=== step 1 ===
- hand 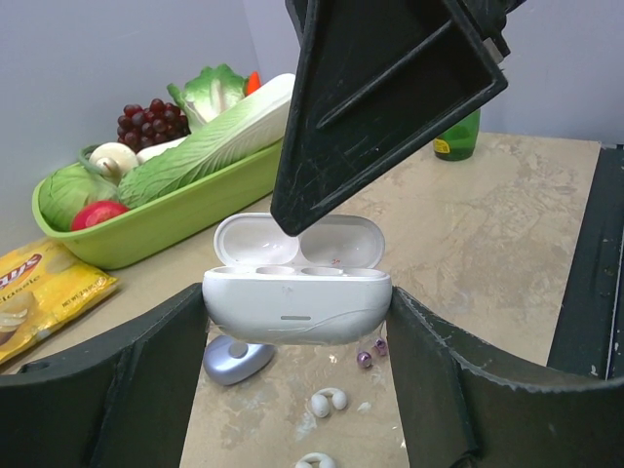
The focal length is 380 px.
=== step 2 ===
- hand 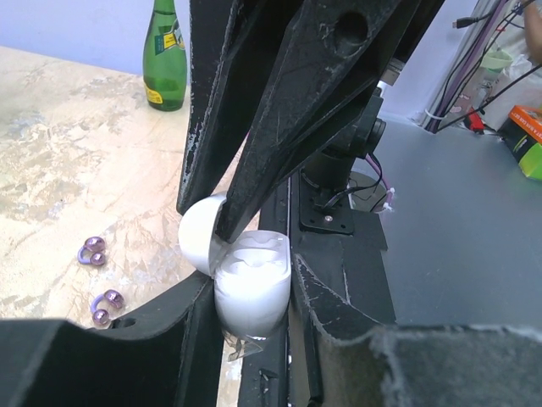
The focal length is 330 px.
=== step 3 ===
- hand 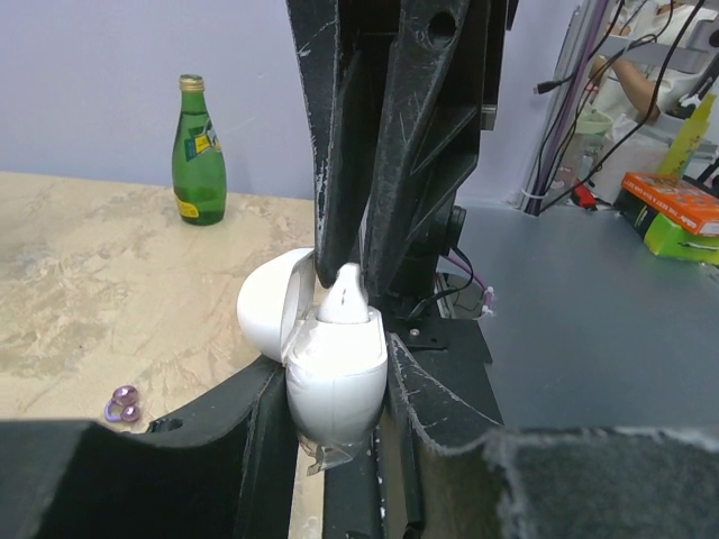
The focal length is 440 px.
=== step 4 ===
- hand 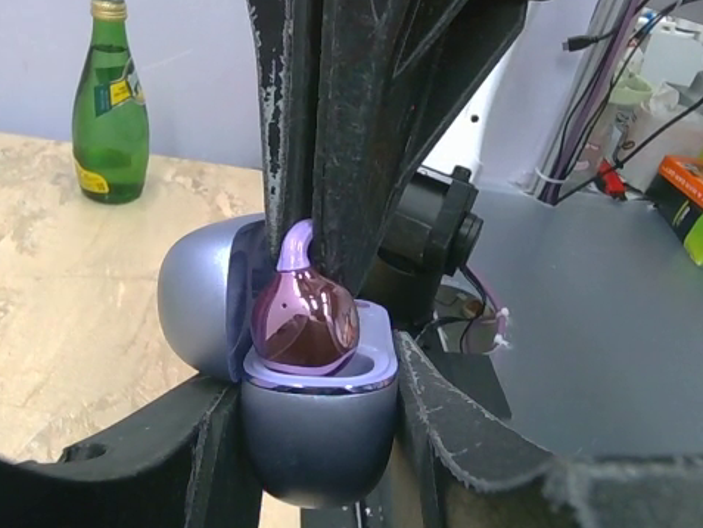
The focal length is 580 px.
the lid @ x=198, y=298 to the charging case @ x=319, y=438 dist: 3.0 cm
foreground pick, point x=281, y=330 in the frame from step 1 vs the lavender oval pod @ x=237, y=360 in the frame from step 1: point x=281, y=330 in the frame from step 1
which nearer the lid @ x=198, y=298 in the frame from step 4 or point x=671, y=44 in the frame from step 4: the lid @ x=198, y=298 in the frame from step 4
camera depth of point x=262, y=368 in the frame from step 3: 10.1 cm
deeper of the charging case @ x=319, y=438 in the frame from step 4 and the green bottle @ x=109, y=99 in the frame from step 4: the green bottle
